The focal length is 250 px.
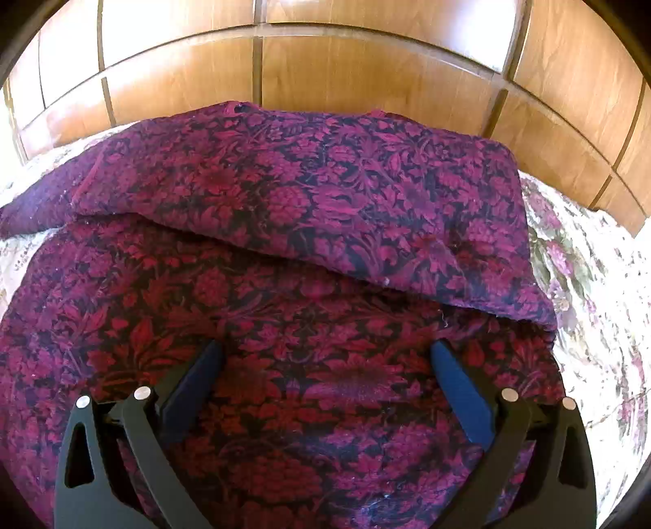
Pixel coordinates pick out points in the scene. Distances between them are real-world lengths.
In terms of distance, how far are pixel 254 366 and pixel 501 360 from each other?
116mm

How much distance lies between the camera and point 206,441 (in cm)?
7.3

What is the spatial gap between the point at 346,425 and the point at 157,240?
0.462ft

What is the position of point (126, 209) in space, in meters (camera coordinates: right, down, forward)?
(-0.145, -0.046, 0.136)

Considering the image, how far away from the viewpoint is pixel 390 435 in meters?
0.08

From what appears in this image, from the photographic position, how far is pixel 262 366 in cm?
9.7

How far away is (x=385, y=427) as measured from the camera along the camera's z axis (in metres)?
0.08

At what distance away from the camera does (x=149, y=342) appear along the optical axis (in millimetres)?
90

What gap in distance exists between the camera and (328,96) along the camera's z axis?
315mm

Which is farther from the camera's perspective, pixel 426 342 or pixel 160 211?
pixel 160 211

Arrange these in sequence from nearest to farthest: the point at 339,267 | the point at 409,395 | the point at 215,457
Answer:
the point at 215,457 → the point at 409,395 → the point at 339,267

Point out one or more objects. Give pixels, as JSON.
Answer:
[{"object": "flowered bedspread", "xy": [590, 293]}]

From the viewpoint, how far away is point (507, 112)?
10.31 inches

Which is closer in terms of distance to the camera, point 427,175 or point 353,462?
point 353,462

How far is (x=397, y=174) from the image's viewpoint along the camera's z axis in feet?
0.47

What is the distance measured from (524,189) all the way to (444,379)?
1.045 feet

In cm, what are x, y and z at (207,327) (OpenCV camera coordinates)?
(-5.4, 2.5, 10.3)

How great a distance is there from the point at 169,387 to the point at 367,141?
17.7cm
